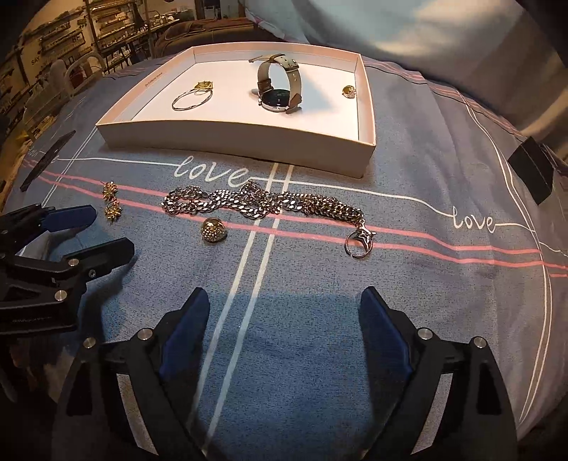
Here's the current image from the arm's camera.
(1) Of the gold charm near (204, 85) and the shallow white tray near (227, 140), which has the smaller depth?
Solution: The shallow white tray.
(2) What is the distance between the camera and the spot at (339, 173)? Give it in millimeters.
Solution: That's 171 millimeters.
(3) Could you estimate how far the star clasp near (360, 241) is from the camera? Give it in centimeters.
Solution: Roughly 14.1 centimeters from the viewpoint.
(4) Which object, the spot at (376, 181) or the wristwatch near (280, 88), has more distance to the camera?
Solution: the wristwatch near (280, 88)
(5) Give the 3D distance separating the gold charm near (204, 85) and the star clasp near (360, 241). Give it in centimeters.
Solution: Looks like 26.5 centimeters.
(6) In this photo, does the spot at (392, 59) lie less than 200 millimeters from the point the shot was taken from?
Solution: no
